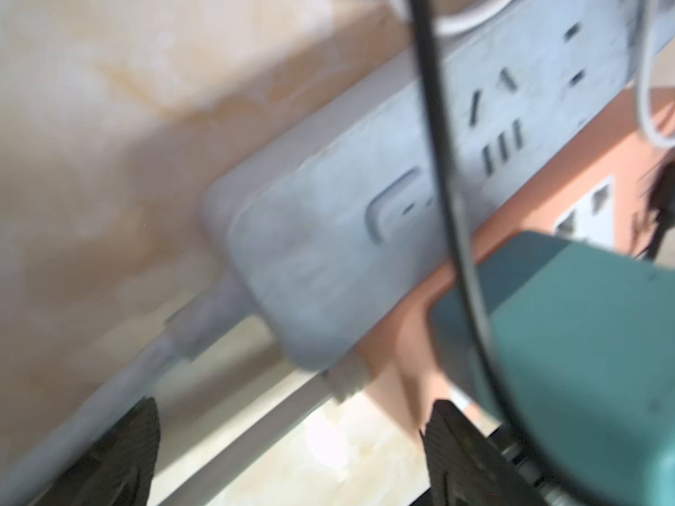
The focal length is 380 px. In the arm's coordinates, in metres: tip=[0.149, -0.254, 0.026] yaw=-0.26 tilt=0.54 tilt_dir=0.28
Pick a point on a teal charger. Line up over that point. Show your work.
Teal charger: pixel (640, 352)
Where the gripper would land: (258, 391)
Offset right in the picture ≈ 0.049 m
Offset up in the picture ≈ 0.032 m
Picture right, in the arm's axes = (cos(yaw), sin(yaw)) = (cos(-0.26), sin(-0.26)) = (0.966, -0.257)
Picture up, in the arm's axes = (-sin(yaw), cos(yaw)) = (0.257, 0.966)
Move = offset right × picture right + offset up × picture up = 0.049 × (0.966, -0.257) + 0.032 × (0.257, 0.966) = (0.056, 0.018) m
Goal = tip + move = (0.149, -0.254) + (0.056, 0.018) = (0.205, -0.236) m
Length of the move = √(0.056² + 0.018²) = 0.059 m
Lined up already (within 0.02 m)? 0.059 ≥ 0.02, so no
